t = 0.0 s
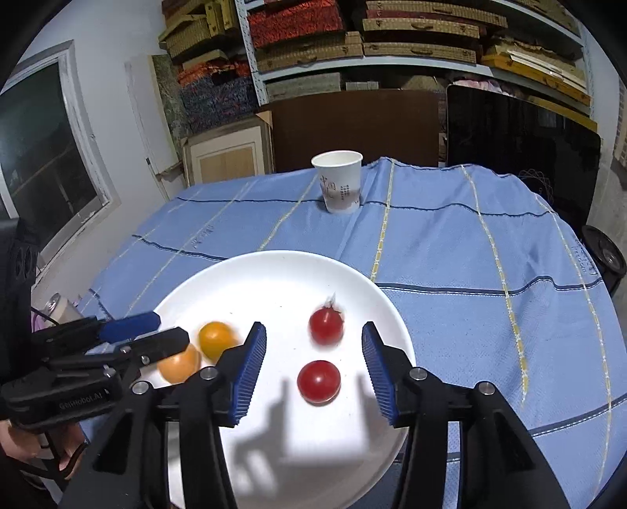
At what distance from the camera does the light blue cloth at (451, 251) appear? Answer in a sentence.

It's about 261 mm away.

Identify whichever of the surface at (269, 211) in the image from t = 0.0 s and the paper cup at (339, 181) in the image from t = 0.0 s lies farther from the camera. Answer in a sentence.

That's the surface at (269, 211) in the image from t = 0.0 s.

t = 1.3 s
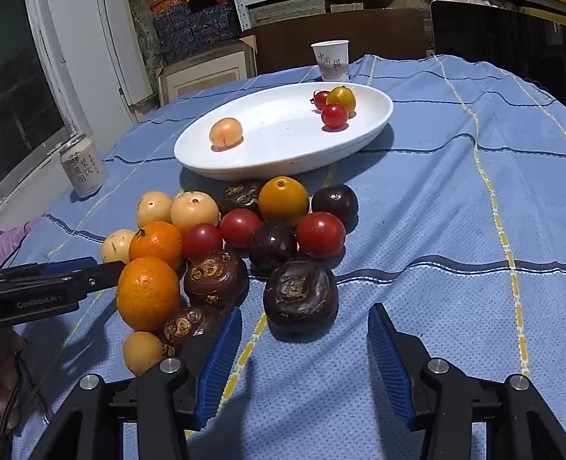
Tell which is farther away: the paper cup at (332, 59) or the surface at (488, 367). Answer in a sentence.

That would be the paper cup at (332, 59).

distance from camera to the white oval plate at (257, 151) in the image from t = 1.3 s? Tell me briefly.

313 mm, roughly.

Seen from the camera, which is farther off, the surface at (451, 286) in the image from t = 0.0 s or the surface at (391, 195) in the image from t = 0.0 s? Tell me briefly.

the surface at (391, 195) in the image from t = 0.0 s

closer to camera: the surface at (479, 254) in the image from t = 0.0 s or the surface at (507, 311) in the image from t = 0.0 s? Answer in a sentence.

The surface at (507, 311) in the image from t = 0.0 s is closer to the camera.

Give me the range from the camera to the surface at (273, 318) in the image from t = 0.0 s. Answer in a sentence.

I'd say 225 mm.

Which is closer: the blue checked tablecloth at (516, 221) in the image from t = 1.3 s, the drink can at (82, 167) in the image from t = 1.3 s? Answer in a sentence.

The blue checked tablecloth is closer.

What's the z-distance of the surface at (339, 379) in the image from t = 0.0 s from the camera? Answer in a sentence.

That's 155 mm.

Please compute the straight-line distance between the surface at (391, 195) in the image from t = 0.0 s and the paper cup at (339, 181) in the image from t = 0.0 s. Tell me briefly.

111 mm

